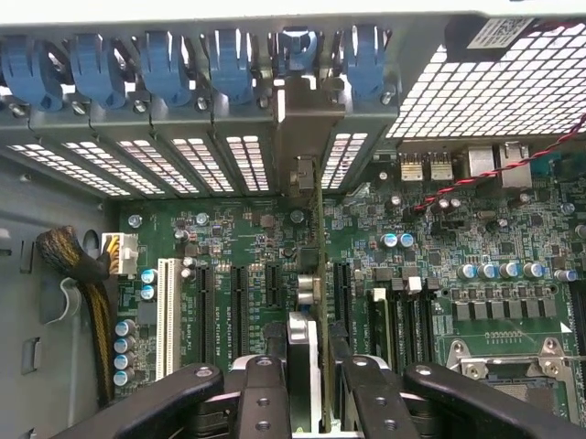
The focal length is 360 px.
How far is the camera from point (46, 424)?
0.163 m

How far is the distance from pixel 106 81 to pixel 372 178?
6.22 inches

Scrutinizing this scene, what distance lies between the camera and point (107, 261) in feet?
0.585

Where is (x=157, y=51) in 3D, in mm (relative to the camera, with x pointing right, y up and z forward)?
(-39, 50, 104)

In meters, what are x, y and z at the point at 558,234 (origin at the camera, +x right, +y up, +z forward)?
(0.167, -0.007, 0.223)

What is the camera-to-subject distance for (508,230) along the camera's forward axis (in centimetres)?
22.3

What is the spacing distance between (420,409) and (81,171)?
0.544ft

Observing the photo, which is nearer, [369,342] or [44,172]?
[44,172]

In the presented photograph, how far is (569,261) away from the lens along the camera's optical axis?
8.67 inches

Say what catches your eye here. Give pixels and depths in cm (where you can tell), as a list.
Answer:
- motherboard (248, 246): 22.1 cm
- gpu (306, 302)

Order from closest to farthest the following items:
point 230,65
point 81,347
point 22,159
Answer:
1. point 230,65
2. point 22,159
3. point 81,347

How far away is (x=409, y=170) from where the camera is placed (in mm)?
213

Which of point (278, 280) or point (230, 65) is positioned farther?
point (278, 280)

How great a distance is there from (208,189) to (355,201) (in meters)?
0.090

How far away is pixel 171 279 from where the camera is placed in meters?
0.204

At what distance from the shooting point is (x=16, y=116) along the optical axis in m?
0.118

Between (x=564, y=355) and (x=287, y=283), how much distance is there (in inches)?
6.67

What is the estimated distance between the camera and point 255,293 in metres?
0.216
